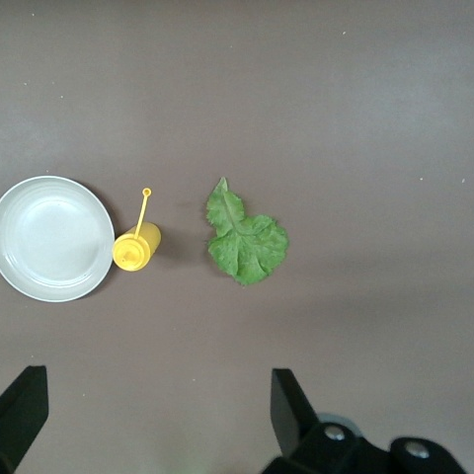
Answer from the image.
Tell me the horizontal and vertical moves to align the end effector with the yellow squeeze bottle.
Left: 48 mm; up: 16 mm.

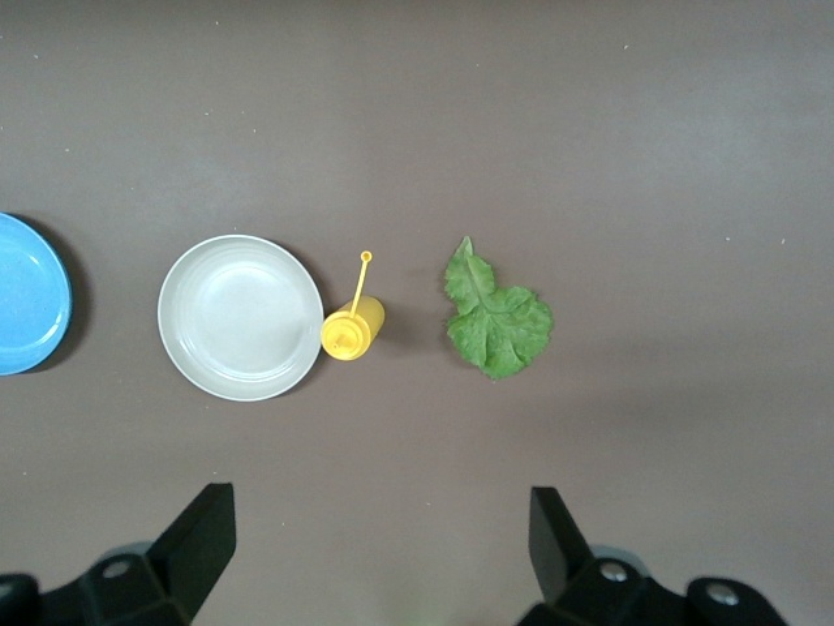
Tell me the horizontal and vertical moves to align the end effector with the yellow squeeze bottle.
Left: 52 mm; up: 10 mm.

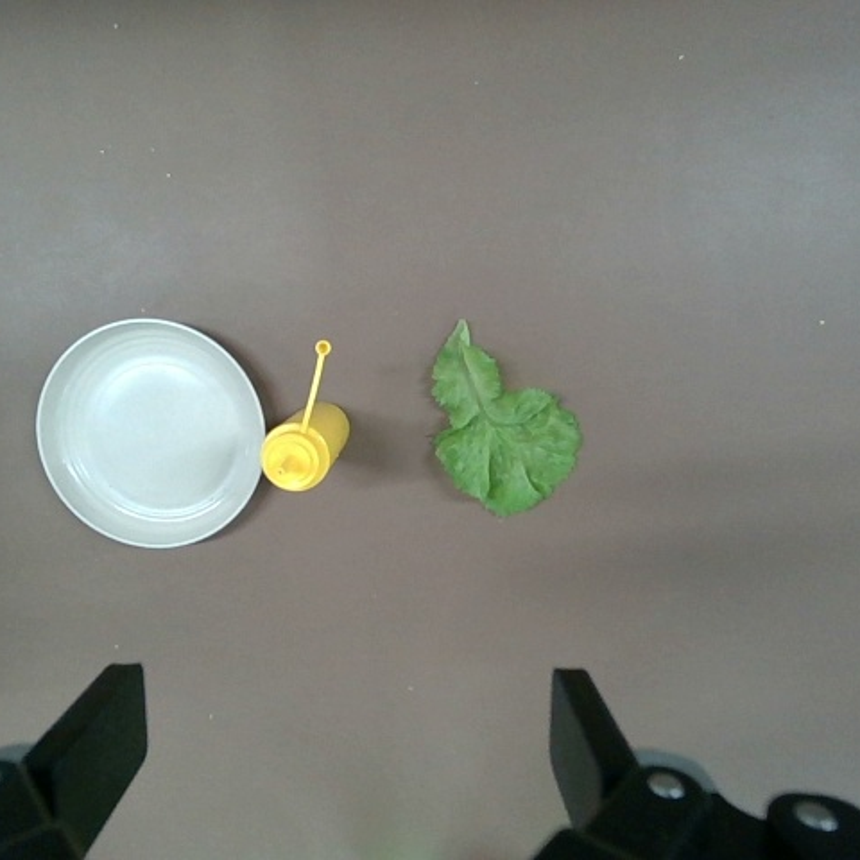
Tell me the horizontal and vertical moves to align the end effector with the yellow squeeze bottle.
Left: 51 mm; up: 15 mm.

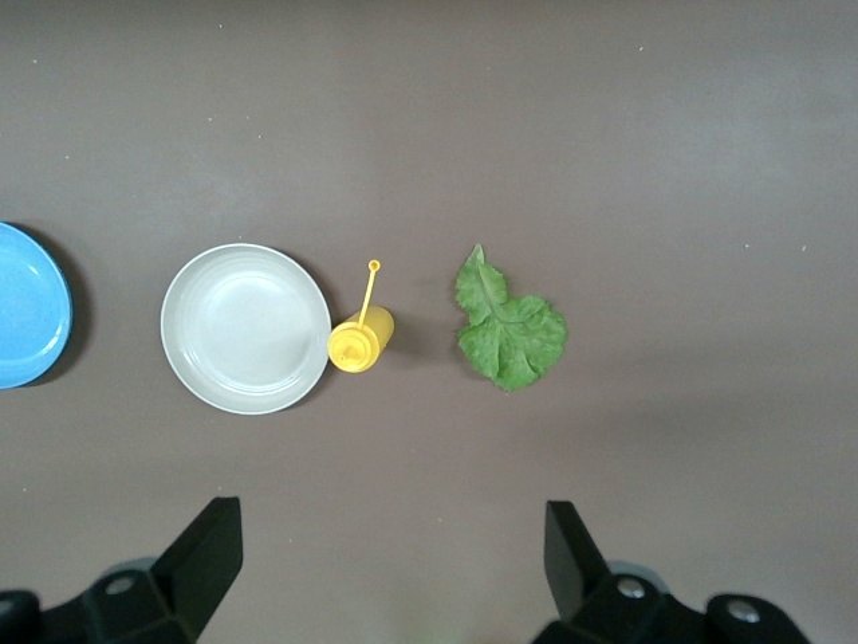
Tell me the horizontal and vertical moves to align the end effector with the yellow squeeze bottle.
Left: 52 mm; up: 10 mm.

